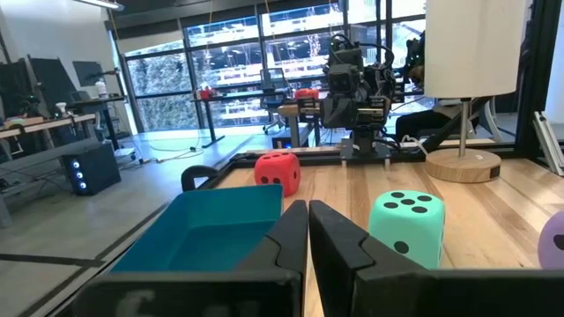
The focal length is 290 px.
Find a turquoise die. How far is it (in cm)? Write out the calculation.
Position in the image: (406, 224)
Edge pixels: (370, 224), (442, 231)
Size in pixels = sqrt((442 - 370)^2 + (231 - 224)^2) = 72 px
True size: about 8.1 cm
Depth = focal length * true size / size in pixels = 290 * 8.1 / 72 = 32.6 cm
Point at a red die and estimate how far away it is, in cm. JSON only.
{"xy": [277, 166], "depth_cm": 58.6}
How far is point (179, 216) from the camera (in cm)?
47.7
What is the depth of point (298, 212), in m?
0.092
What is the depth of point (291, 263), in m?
0.061
